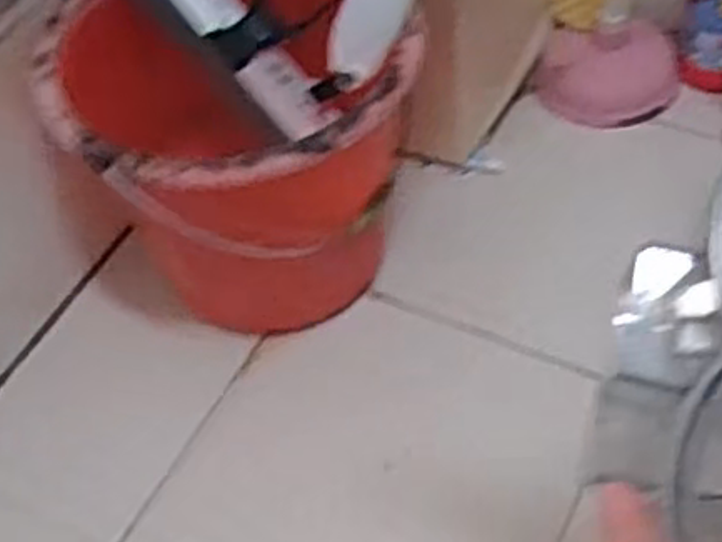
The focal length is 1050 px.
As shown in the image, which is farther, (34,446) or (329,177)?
(34,446)

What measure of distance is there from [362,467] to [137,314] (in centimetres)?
27.1

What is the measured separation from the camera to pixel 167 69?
2.887 ft

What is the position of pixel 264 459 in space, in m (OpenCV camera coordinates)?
(-0.076, 0.149, 0.828)

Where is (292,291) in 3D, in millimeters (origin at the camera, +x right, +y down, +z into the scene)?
(-58, 17, 900)

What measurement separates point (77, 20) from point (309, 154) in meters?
0.248

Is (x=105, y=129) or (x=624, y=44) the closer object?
(x=105, y=129)

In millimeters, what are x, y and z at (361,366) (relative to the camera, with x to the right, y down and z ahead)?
(0, 79, 875)

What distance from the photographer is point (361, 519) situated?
2.606 feet

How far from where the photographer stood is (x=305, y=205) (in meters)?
0.770

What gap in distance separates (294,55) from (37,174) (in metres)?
0.225

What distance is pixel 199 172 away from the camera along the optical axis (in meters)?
0.687

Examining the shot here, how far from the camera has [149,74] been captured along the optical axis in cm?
87.0

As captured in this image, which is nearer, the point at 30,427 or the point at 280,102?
the point at 280,102

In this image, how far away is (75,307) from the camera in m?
0.934

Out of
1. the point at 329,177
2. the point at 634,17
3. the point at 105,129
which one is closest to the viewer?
the point at 329,177

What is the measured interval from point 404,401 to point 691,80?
0.451m

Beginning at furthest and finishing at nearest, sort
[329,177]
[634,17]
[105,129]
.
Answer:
[634,17] → [105,129] → [329,177]

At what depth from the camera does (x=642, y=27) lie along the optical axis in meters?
1.016

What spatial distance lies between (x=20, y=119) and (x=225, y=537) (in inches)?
13.80

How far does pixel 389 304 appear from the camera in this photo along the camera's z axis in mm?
907

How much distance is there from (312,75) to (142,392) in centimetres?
33.9

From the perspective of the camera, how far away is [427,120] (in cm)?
89.3
